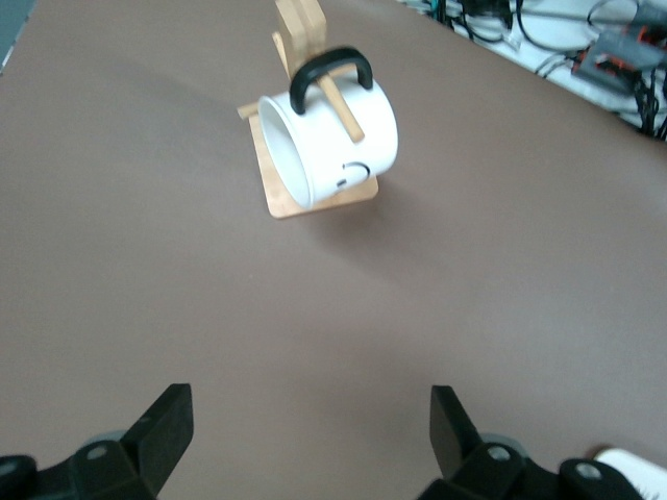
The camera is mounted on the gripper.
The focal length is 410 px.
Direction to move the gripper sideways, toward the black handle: right.
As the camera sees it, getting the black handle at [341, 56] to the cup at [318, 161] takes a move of 1.7 cm to the left, 6.6 cm down and 2.5 cm forward.
